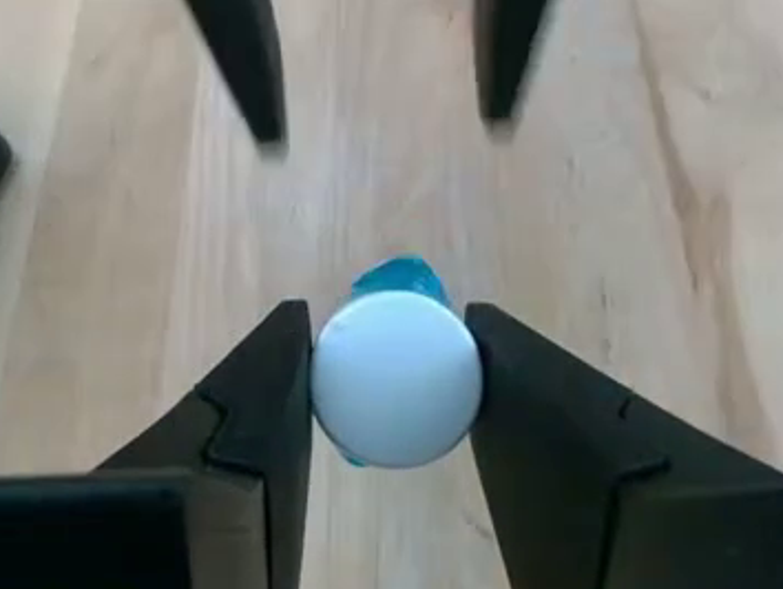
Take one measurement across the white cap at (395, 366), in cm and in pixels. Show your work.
Actual span: about 2.2 cm
Edge pixels: (395, 291), (395, 466)
Span in the image = 466 - 291 = 175 px
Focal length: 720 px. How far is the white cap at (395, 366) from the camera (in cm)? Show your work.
Distance from the camera = focal length * actual span / span in the image = 720 * 2.2 / 175 = 9.1 cm
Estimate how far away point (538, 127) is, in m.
0.209
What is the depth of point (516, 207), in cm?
19.9
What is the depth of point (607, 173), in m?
0.199
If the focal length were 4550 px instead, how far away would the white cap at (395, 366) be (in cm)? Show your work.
Distance from the camera = focal length * actual span / span in the image = 4550 * 2.2 / 175 = 57.2 cm
